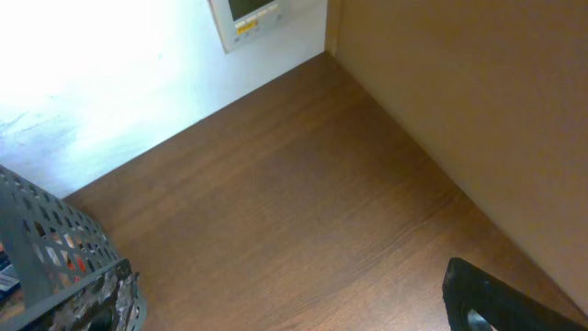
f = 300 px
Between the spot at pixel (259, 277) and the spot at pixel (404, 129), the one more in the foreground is the spot at pixel (259, 277).
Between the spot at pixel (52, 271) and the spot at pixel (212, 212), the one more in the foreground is the spot at pixel (52, 271).
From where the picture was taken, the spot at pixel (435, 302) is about 0.470 meters away.
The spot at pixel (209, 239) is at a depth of 0.520 meters.
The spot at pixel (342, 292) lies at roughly 0.480 meters from the camera.
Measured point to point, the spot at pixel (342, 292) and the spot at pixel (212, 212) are 0.261 meters apart.
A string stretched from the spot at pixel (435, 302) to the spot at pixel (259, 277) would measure 0.285 meters.
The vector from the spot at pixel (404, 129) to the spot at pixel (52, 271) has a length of 0.582 meters.
